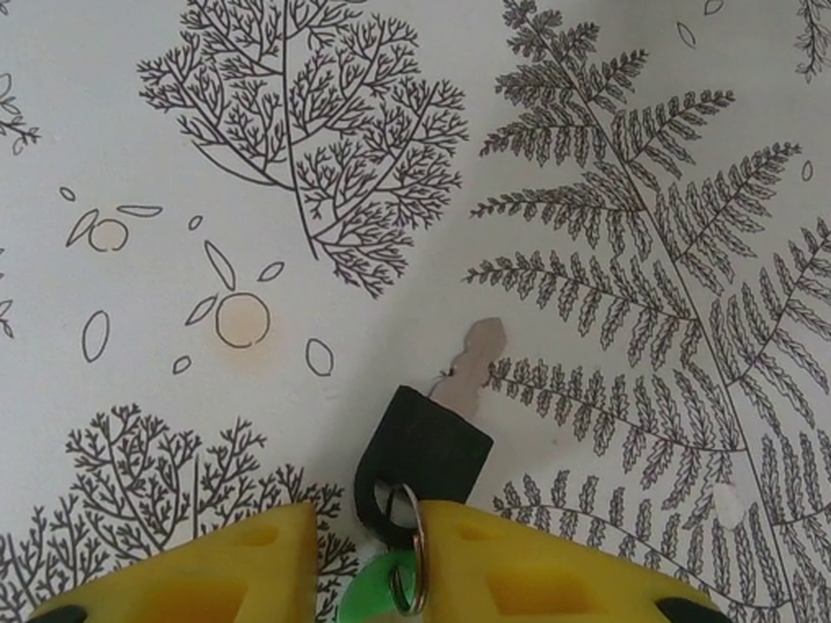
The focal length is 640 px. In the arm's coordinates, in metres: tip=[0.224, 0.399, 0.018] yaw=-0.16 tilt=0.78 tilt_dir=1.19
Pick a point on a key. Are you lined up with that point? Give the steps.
Key: pixel (427, 447)
Spot straight below the gripper: (364, 532)
Offset right in the picture ≈ 0.009 m
Offset up in the picture ≈ 0.013 m
Picture right, in the arm's axes = (cos(yaw), sin(yaw)) = (cos(-0.16), sin(-0.16)) = (0.987, -0.159)
Picture up, in the arm's axes = (-sin(yaw), cos(yaw)) = (0.159, 0.987)
Move = offset right * picture right + offset up * picture up = 0.009 * (0.987, -0.159) + 0.013 * (0.159, 0.987) = (0.011, 0.011) m
Goal = tip + move = (0.224, 0.399) + (0.011, 0.011) = (0.235, 0.410) m
Length of the move = sqrt(0.011^2 + 0.011^2) = 0.016 m
Lined up (within 0.02 m)? 0.016 < 0.02, so yes
